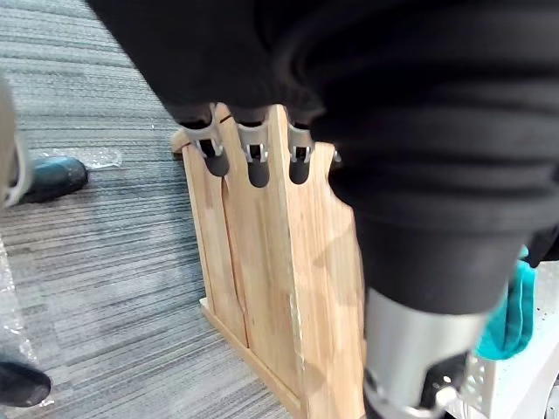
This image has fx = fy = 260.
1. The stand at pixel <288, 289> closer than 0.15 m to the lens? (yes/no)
no
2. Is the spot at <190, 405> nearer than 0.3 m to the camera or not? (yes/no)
no
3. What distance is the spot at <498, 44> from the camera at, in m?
around 0.039 m
